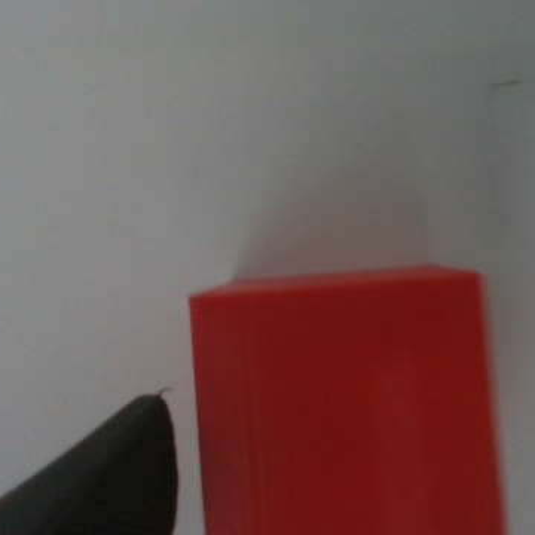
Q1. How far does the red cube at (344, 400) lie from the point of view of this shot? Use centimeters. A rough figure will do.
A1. Approximately 13 cm.

